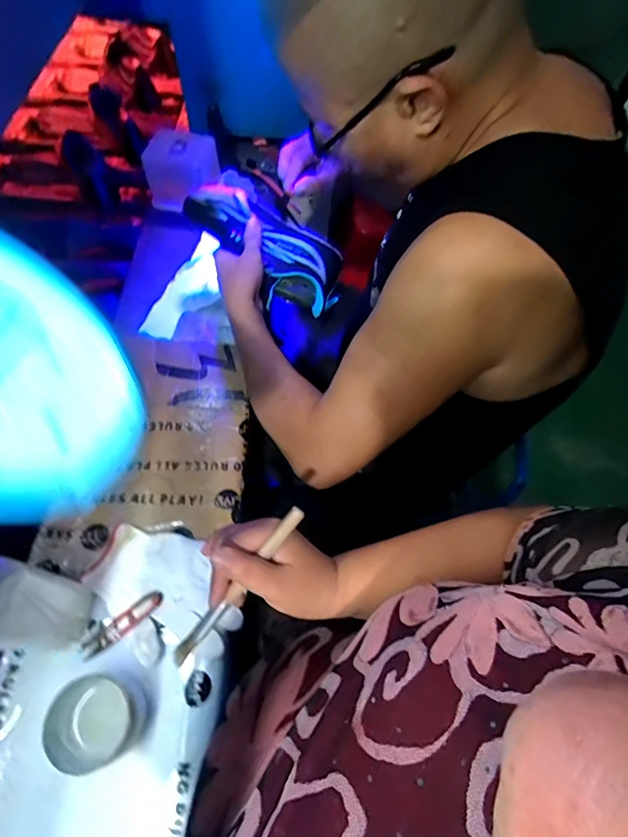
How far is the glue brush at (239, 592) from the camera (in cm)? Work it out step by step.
Edges: (302, 510), (175, 662)
Real span parallel to the image plane ≈ 15.6 cm
Span in pixels = √((302 - 175)² + (662 - 510)²) = 198 px
Focal length ≈ 450 px
Distance from the camera = focal length · real span / span in pixels = 450 · 15.6 / 198 = 35.5 cm
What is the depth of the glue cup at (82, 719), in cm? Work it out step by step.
Edges: (86, 676), (86, 774)
Real span parallel to the image plane ≈ 9.9 cm
Span in pixels = 774 - 676 = 98 px
Distance from the camera = focal length · real span / span in pixels = 450 · 9.9 / 98 = 45.5 cm
